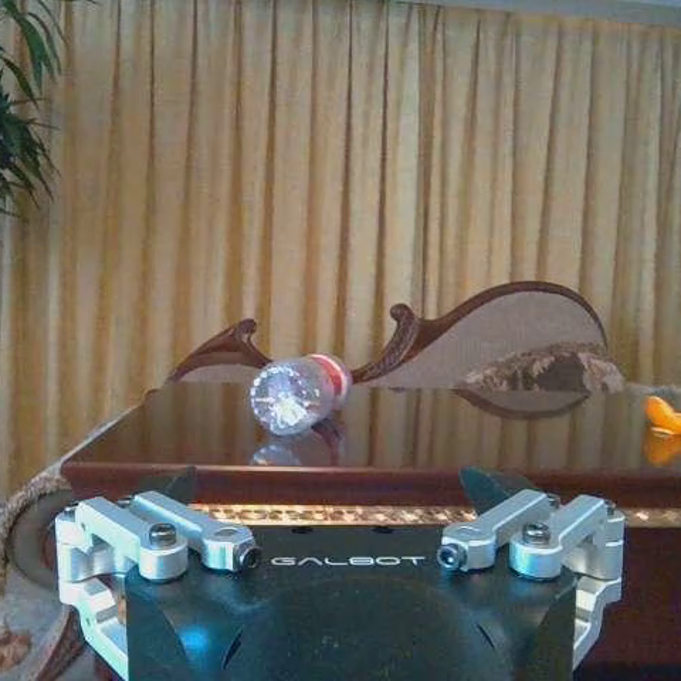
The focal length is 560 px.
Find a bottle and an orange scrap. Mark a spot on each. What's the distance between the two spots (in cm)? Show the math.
Bottle: at (297, 393), depth ≈ 47.2 cm
Orange scrap: at (668, 414), depth ≈ 55.1 cm
Difference across the image ≈ 37.0 cm
Depth difference = 55.1 - 47.2 = 7.9 cm
Straight-line distance = sqrt(difference across the image^2 + depth difference^2) = sqrt(37.0^2 + 7.9^2) = 37.8 cm
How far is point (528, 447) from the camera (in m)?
0.472
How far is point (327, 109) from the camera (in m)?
2.485
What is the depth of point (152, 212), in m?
2.438
